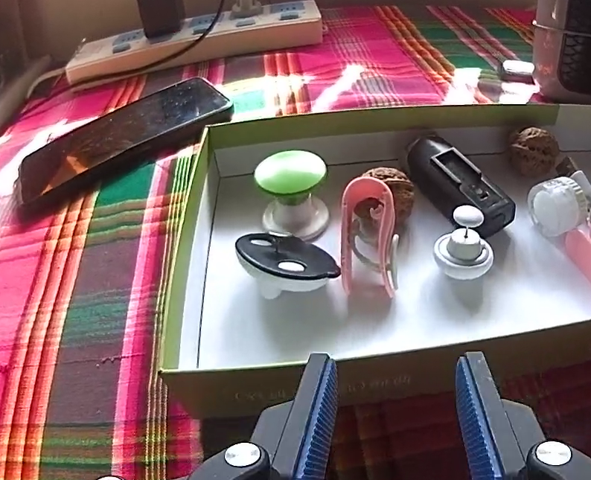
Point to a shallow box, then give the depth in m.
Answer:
(572, 340), 0.136 m

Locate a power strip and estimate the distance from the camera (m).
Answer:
(264,34), 0.393 m

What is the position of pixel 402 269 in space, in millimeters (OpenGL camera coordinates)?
(48, -13, -201)

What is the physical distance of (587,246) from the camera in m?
0.178

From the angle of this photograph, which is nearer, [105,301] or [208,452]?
[208,452]

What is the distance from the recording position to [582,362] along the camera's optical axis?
152mm

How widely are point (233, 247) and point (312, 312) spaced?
0.182 ft

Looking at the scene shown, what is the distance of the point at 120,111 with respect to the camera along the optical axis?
32.7 centimetres

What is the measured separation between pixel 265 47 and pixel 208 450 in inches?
13.91

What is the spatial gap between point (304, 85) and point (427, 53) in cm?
12.8

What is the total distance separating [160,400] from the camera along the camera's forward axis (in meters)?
0.171

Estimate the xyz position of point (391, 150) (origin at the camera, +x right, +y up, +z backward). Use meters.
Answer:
(0.053, 0.051, -0.251)

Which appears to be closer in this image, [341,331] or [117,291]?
[341,331]

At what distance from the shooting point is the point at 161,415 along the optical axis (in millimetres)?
167

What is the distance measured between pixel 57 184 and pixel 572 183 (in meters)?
0.299

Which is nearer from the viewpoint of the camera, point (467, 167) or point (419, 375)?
point (419, 375)

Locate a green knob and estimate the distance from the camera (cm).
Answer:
[291, 176], 20.6 cm

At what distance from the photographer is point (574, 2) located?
0.239 metres

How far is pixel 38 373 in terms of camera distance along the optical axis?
185 millimetres

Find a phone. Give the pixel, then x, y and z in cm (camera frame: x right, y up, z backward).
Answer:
(127, 139), at (-11.6, 6.7, -29.2)

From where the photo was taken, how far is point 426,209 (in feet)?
0.740
